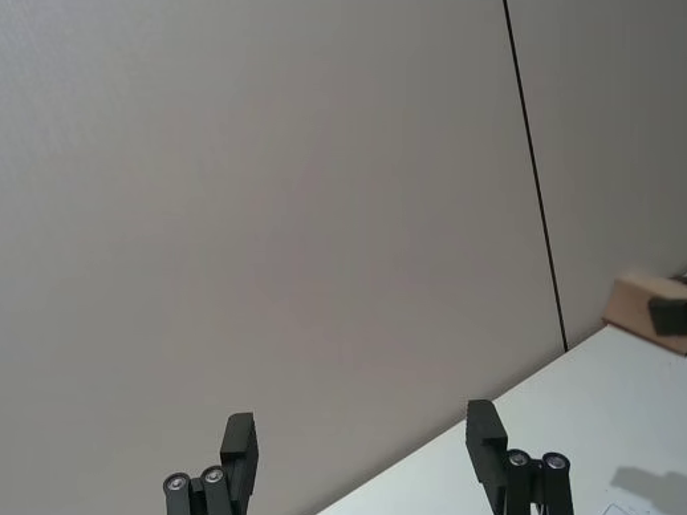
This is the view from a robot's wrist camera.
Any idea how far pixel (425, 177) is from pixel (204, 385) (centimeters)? 23.4cm
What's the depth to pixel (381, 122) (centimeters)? 40.0cm
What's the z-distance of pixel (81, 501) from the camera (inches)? 13.4in
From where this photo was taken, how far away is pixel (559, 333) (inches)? 21.0in
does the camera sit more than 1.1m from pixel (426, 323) No
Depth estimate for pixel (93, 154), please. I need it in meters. 0.312m
